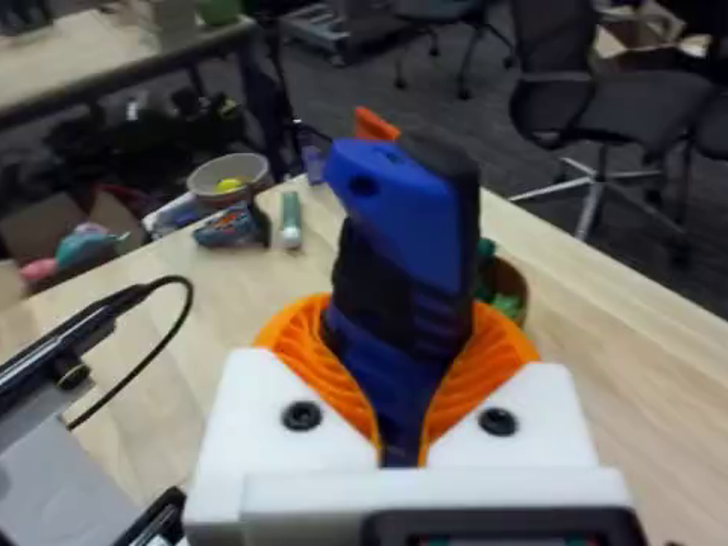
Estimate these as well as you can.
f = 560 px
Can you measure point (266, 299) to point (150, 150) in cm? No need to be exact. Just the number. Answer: 196
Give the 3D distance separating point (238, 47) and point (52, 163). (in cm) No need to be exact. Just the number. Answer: 100
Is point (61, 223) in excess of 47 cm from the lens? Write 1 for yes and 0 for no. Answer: 1
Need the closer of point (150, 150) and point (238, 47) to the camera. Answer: point (238, 47)
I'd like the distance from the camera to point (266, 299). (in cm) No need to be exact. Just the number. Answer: 79
